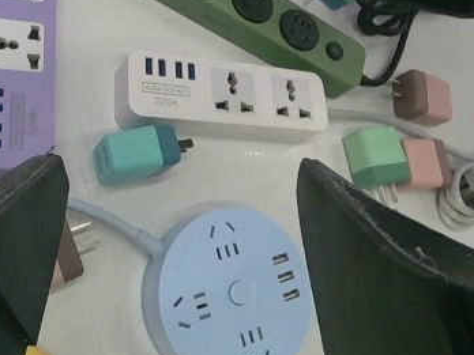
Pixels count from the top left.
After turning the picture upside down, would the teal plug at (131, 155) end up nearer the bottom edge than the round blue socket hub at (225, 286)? yes
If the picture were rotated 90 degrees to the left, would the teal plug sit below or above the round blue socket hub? below
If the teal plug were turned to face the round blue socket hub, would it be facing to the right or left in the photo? right
